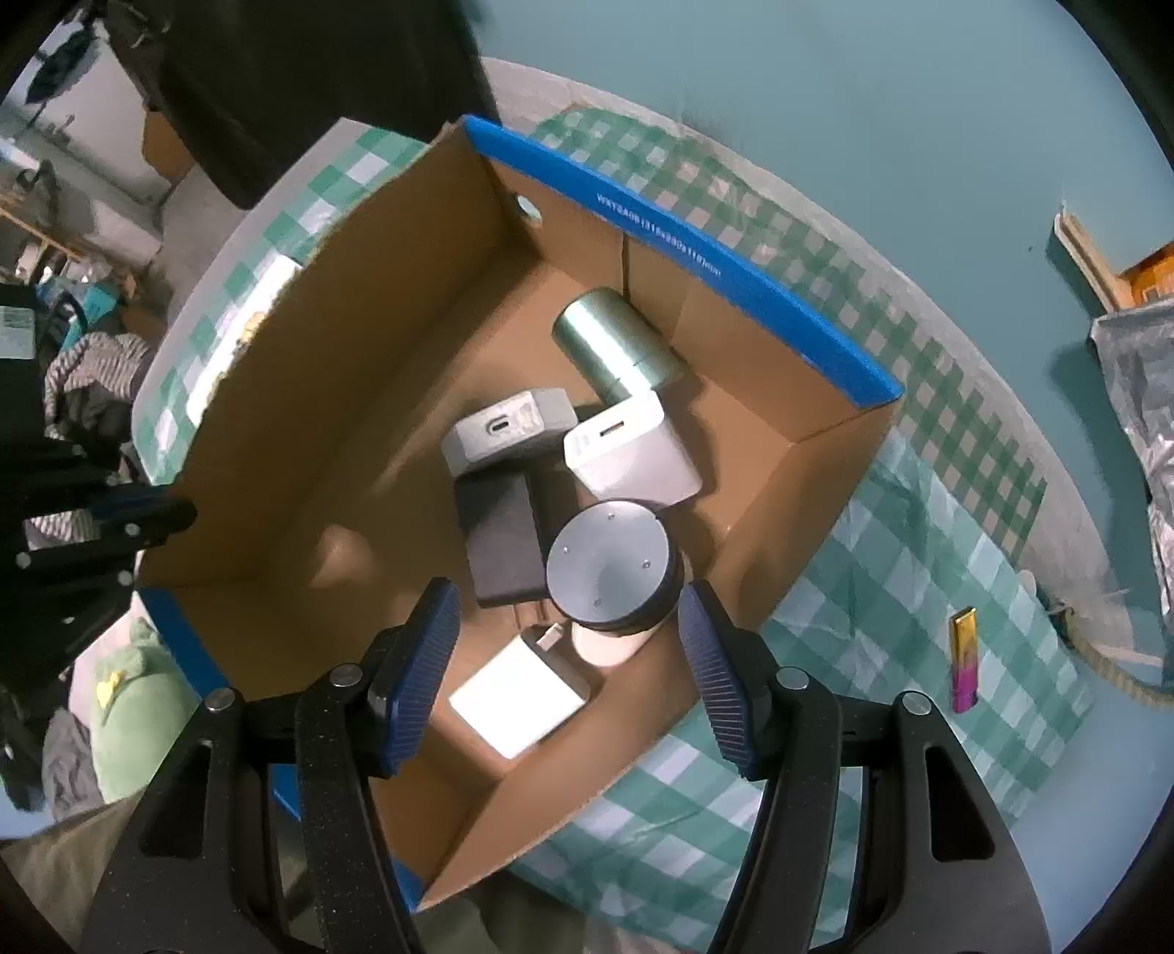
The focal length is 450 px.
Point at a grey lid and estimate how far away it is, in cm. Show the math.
Position in the image: (610, 562)
Opposite edges: (596, 631), (637, 504)
Span in the image = sqrt((637 - 596)^2 + (631 - 504)^2) = 133 px
Actual span: about 5.8 cm
Depth = focal length * actual span / span in the image = 450 * 5.8 / 133 = 19.6 cm
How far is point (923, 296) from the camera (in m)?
0.496
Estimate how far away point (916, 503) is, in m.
0.223
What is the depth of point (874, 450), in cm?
12.8
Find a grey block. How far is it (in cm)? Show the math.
Position in the image: (507, 432)
Opposite edges: (444, 455), (572, 407)
Span in the image = sqrt((572 - 444)^2 + (455 - 407)^2) = 137 px
Actual span: about 6.6 cm
Depth = focal length * actual span / span in the image = 450 * 6.6 / 137 = 21.7 cm
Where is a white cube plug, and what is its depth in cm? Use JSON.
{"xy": [518, 698], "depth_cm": 20.8}
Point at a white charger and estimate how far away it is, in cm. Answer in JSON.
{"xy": [632, 454], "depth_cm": 19.3}
